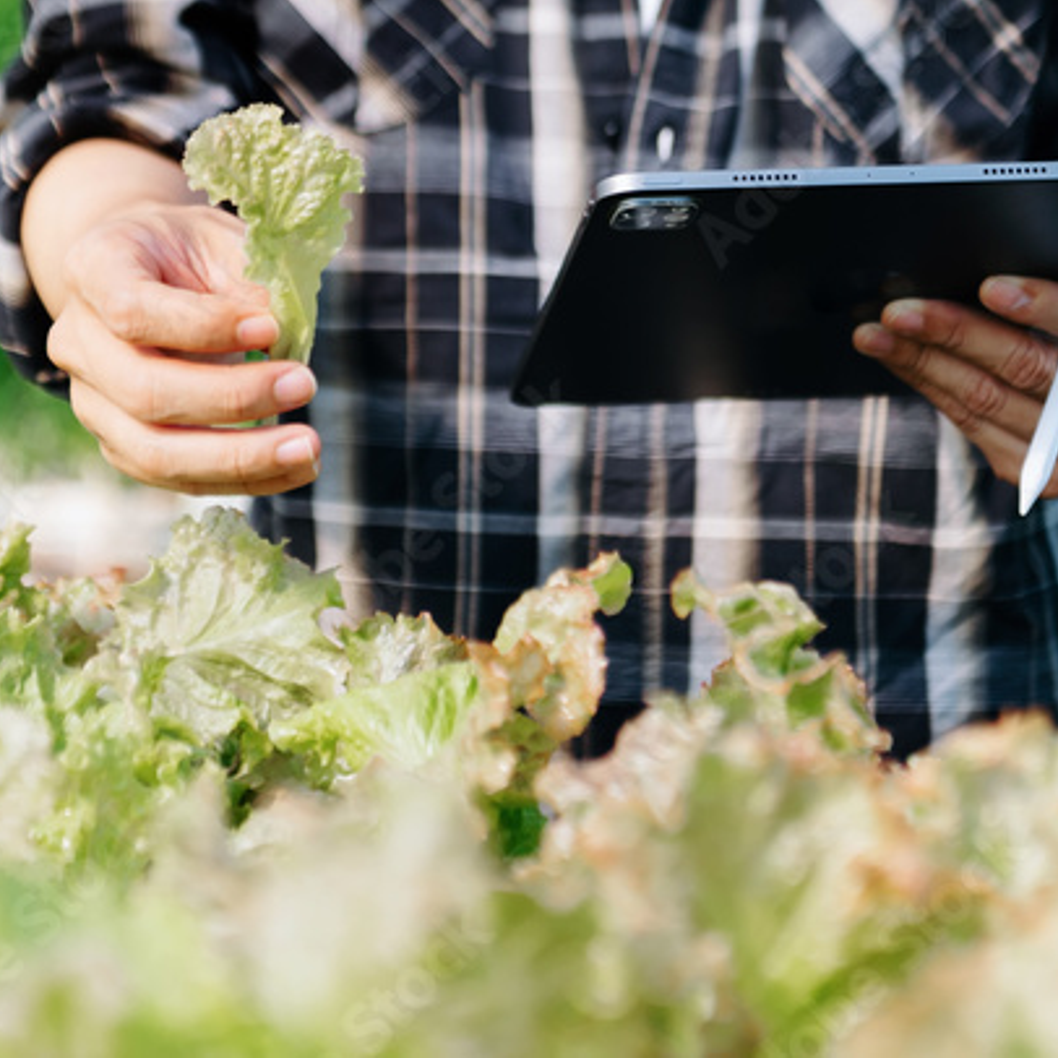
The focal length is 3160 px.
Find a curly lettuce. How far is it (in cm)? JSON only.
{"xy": [280, 207], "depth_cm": 102.5}
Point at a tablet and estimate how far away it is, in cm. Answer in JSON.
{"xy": [798, 269], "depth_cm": 121.1}
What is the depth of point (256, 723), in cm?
92.2
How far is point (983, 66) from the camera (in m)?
1.436
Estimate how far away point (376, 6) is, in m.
1.432
